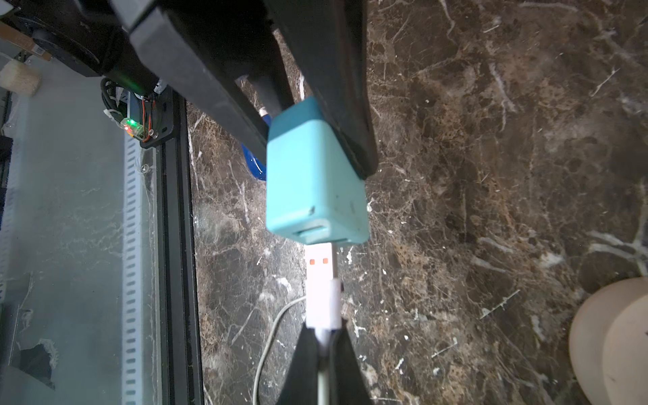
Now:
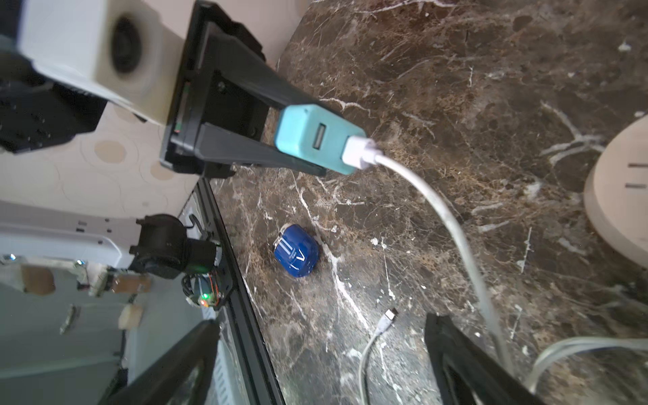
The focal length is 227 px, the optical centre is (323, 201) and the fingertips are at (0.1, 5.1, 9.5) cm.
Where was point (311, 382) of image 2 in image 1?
[229, 279]
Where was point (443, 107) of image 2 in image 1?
[541, 98]
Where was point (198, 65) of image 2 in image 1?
out of view
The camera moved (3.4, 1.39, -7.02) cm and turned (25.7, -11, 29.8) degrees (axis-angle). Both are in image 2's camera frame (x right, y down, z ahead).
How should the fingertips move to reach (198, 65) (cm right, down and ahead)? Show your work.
Same point in image 1: out of view, so can't triangulate
Depth by eye ~ 13.9 cm
Right of the camera ~ -7.7 cm
Down from the camera ~ -7.8 cm
From the fingertips = (right, down, depth) - fingertips = (-7.7, -7.8, 13.9) - (0.1, 5.1, 9.5) = (-7.8, -12.9, 4.4) cm
Between the fingers? no
